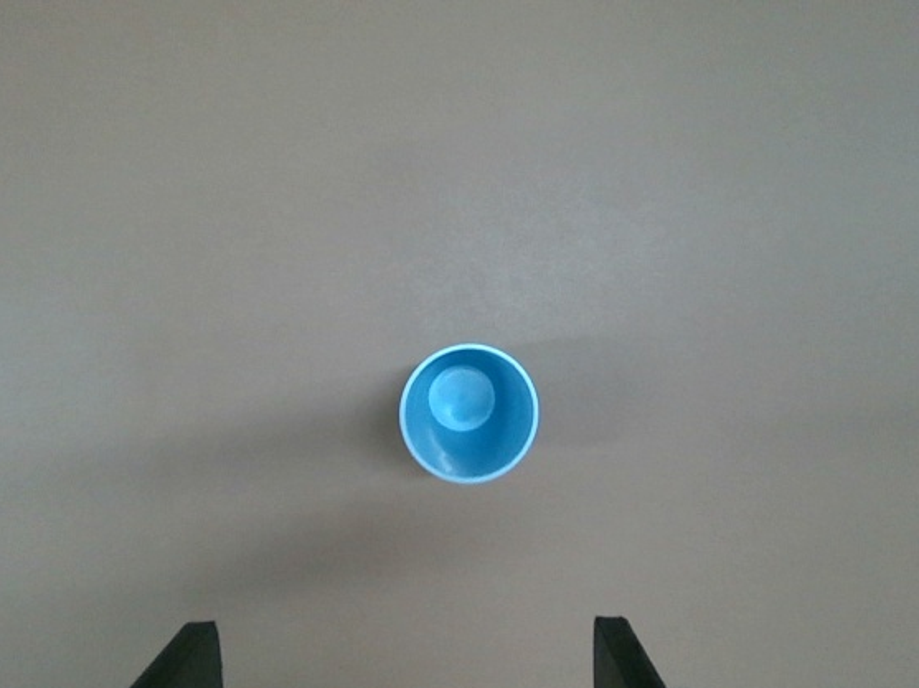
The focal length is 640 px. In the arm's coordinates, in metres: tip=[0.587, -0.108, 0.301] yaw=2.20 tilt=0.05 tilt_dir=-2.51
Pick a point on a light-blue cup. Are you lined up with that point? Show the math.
Light-blue cup: pixel (469, 411)
Where the gripper would land: (431, 451)
Error right in the image ~ 0.028 m
Error up in the image ~ 0.028 m
Image right, in the arm's axes = (cos(yaw), sin(yaw)) = (cos(2.20), sin(2.20)) = (-0.589, 0.808)
Image up, in the arm's axes = (-sin(yaw), cos(yaw)) = (-0.808, -0.589)
Move = error right * image right + error up * image up = 0.028 * (-0.589, 0.808) + 0.028 * (-0.808, -0.589) = (-0.039, 0.006) m
Target = tip + move = (0.587, -0.108) + (-0.039, 0.006) = (0.548, -0.102) m
Distance to move = sqrt((-0.039)**2 + 0.006**2) = 0.039 m
Lined up (within 0.02 m)? 0.039 >= 0.02, so no
